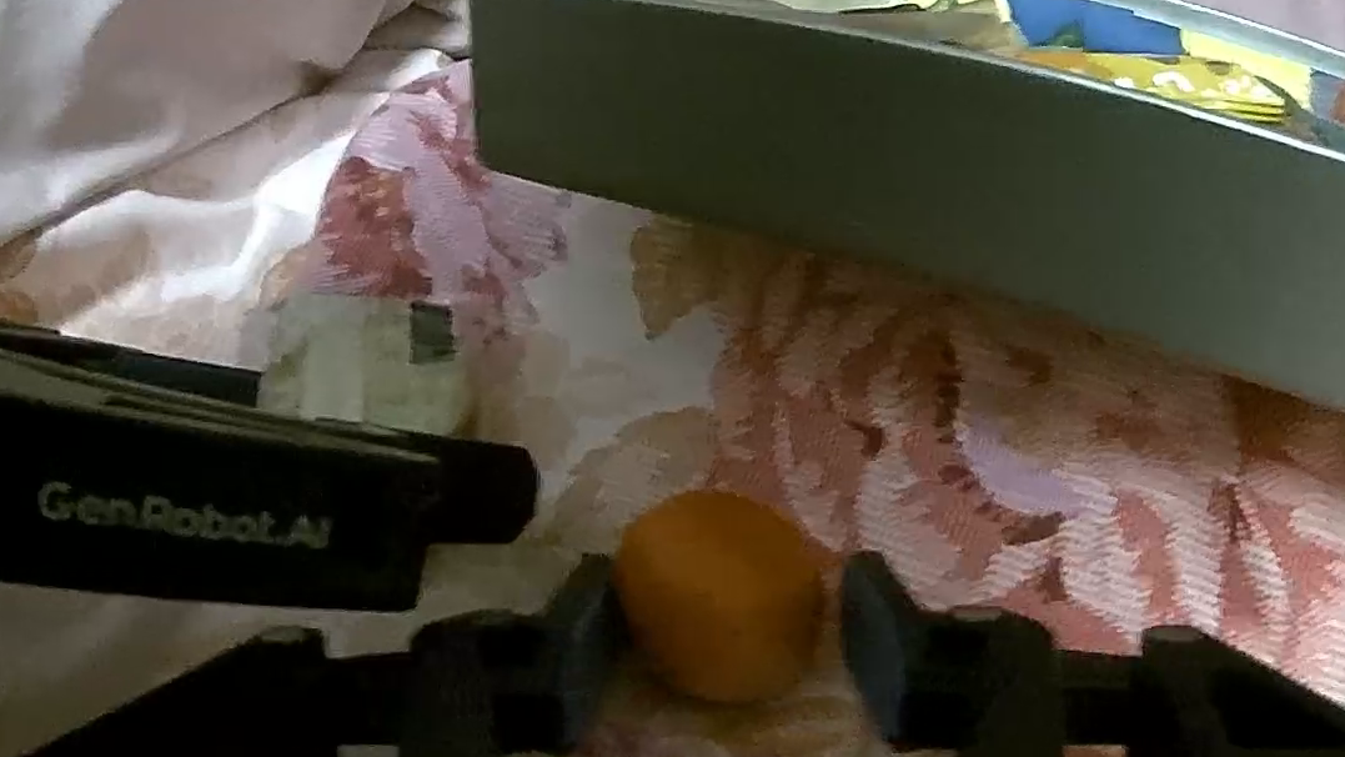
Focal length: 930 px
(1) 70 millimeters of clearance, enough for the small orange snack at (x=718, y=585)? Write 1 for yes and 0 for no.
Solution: 1
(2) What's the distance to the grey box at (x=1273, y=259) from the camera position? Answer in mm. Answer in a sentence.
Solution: It's 106 millimeters away.
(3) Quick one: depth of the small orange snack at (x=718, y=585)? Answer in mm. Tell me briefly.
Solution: Approximately 123 millimeters.
